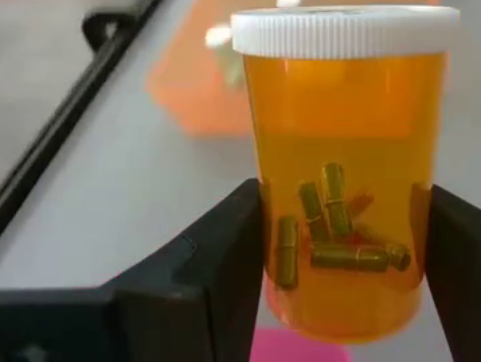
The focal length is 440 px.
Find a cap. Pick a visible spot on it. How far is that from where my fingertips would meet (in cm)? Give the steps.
Where the fingertips would meet: pixel (343, 200), depth ≈ 11.0 cm
Cap: pixel (351, 31), depth ≈ 6.9 cm
Ahead = object depth − fingertip depth = 6.9 − 11.0 = -4.1 cm
Right of the fingertips ≈ -0.3 cm
Down from the fingertips ≈ -3.4 cm
Total distance = √(ahead² + right² + down²) = √((-4.1)² + (-0.3)² + (-3.4)²) = 5.3 cm
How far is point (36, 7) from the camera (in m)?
2.606
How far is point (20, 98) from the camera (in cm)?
200.9
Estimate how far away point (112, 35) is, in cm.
55.2
